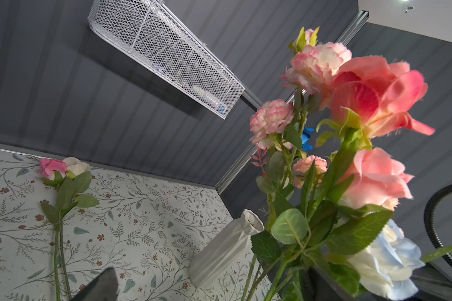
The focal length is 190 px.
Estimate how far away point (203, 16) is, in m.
0.508
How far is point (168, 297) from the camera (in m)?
0.456
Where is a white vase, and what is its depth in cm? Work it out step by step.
Location: (230, 244)
Edges: (191, 281), (258, 218)
Size in pixels = √((258 − 191)² + (281 − 218)²) = 92 px
Physical size ≈ 24.7 cm
Distance = focal length × physical size / size in pixels = 190 × 24.7 / 92 = 51.0 cm
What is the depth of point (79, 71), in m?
0.464
